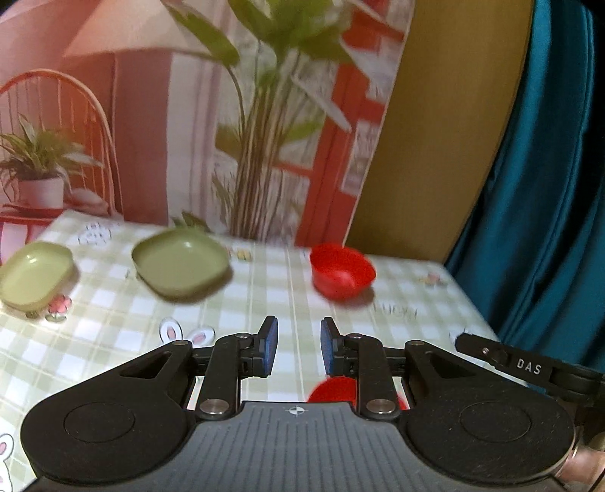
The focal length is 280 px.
I'm trying to figure out if pixel (517, 267) or pixel (452, 253) is closer to the camera. Which?
=> pixel (517, 267)
More than 970 millimetres between the camera and pixel (328, 70)? Write 1 for yes and 0 for no.
=> 0
ok so pixel (193, 372) and pixel (218, 114), which one is further away from the camera in this shot
=> pixel (218, 114)
Distance between pixel (99, 71) and pixel (193, 372) please
=> approx. 537 millimetres
Compute the depth of pixel (99, 71) in camera coordinates.
=> approx. 324 millimetres
Can you estimate how far pixel (452, 253) is from pixel (517, 267)?
=> approx. 202 millimetres
What is the Euclidean distance between pixel (218, 114) and pixel (490, 335)?
=> approx. 688 millimetres
Would you say pixel (490, 335) sits under 670 millimetres away from the camera? Write 1 for yes and 0 for no.
=> 1
